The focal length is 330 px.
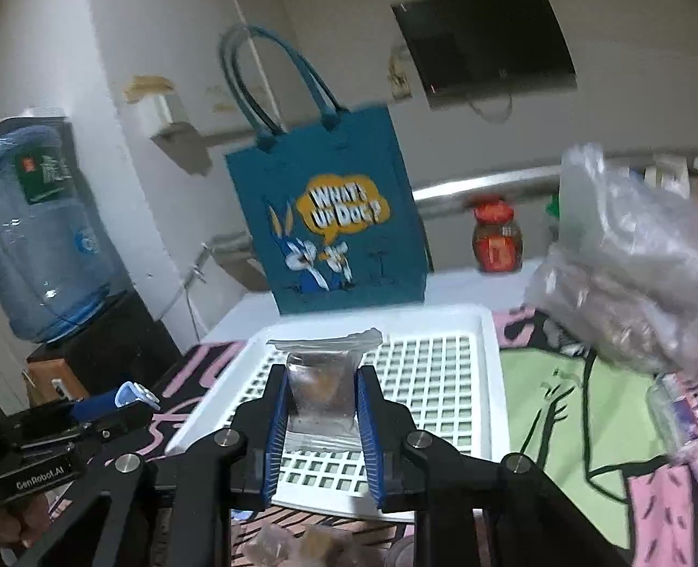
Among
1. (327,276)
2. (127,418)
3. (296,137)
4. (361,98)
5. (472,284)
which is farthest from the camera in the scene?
(361,98)

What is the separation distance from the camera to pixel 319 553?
0.18m

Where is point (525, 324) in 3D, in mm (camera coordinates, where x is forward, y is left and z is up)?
(359, -214, -48)

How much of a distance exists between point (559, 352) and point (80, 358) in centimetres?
68.2

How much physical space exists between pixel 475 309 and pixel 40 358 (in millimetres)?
722

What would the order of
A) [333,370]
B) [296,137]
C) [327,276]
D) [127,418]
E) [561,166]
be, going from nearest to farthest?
[333,370] → [127,418] → [561,166] → [296,137] → [327,276]

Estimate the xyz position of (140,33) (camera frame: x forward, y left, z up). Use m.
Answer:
(0.467, 0.442, 0.563)

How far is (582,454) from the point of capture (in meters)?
0.19

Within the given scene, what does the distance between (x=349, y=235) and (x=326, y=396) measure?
0.40m

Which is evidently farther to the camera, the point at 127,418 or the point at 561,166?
the point at 561,166

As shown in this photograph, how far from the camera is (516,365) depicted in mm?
312

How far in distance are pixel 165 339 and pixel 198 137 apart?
0.46 metres

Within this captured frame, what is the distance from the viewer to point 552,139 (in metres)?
1.26

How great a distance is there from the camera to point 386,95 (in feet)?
4.53

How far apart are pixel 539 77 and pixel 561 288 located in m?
1.42

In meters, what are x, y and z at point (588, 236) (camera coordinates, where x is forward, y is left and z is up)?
(0.271, -0.244, 0.048)

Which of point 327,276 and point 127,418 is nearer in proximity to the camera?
point 127,418

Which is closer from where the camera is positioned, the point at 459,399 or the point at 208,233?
the point at 459,399

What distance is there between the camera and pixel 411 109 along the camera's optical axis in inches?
54.59

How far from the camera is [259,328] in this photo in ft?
1.83

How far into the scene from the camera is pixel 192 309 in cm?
60.5

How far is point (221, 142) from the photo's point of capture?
0.73 metres

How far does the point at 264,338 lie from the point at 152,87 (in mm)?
574
